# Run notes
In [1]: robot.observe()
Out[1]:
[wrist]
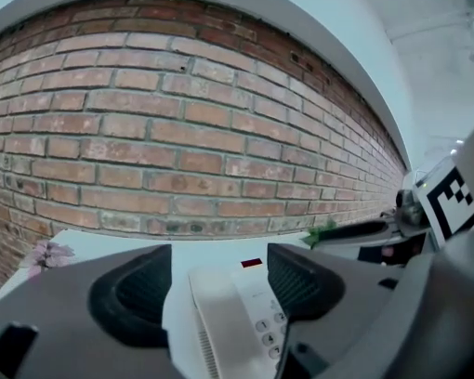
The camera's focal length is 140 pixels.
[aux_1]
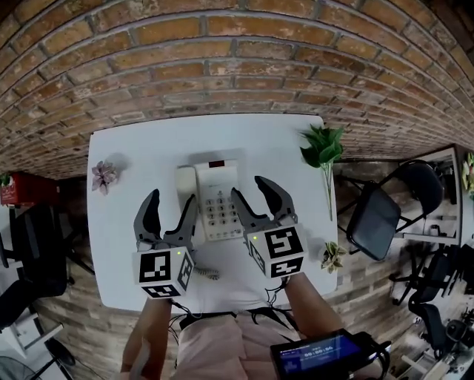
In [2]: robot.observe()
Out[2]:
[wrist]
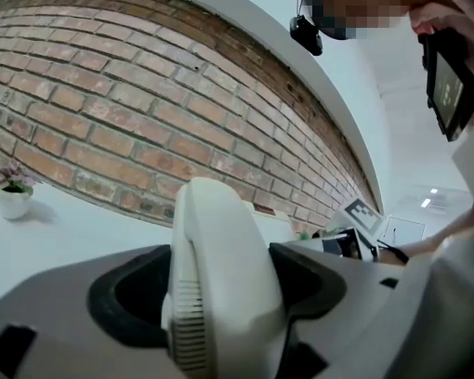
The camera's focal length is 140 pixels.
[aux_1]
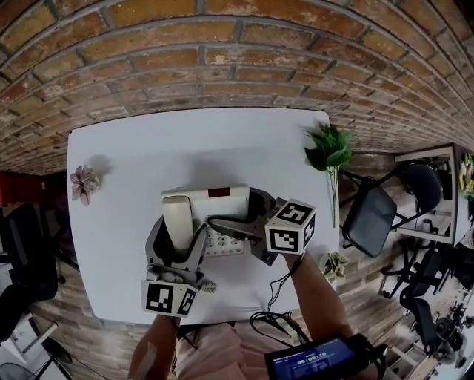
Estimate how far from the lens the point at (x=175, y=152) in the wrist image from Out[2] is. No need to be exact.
31cm

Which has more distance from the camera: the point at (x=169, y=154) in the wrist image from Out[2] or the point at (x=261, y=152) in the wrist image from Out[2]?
The point at (x=261, y=152) in the wrist image from Out[2]

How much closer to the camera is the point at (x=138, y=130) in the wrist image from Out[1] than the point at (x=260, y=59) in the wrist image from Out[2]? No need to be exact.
15cm

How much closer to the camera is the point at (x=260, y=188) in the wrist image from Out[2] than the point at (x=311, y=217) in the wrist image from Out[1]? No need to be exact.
8cm

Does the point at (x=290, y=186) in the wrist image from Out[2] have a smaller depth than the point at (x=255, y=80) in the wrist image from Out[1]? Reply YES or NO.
NO

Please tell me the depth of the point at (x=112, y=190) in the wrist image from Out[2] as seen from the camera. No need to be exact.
25cm

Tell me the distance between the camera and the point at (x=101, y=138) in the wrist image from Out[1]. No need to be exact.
21cm

